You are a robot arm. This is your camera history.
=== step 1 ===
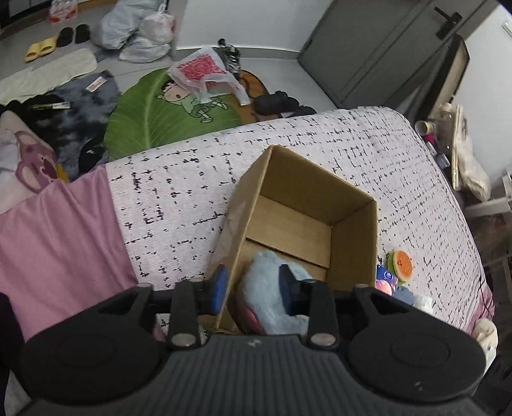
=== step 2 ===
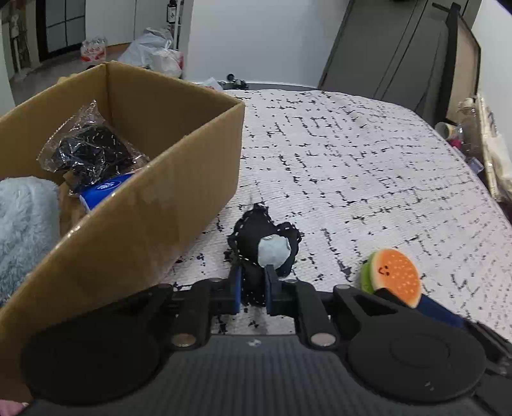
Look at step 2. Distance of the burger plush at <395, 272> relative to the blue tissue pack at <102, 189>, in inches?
8.4

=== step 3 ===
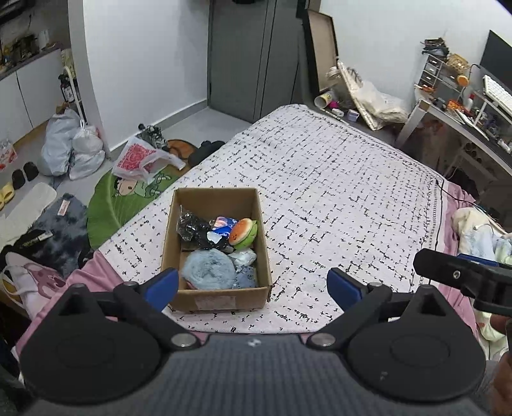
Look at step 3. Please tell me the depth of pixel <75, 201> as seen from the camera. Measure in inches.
40.3

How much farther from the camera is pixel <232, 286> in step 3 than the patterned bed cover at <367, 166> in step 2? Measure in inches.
2.8

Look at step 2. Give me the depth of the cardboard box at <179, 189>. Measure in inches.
4.2

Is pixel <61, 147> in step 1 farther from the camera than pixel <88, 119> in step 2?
yes

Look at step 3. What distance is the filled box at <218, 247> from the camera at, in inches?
15.3

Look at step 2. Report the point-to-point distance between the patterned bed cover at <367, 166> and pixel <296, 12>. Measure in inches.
49.2

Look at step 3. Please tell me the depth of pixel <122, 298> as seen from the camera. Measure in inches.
3.1

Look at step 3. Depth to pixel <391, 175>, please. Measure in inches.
25.3

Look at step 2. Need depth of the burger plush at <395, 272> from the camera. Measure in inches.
5.9

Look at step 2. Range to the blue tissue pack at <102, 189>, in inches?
5.1

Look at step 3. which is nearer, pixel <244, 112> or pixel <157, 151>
pixel <157, 151>

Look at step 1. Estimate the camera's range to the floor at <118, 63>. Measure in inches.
34.8

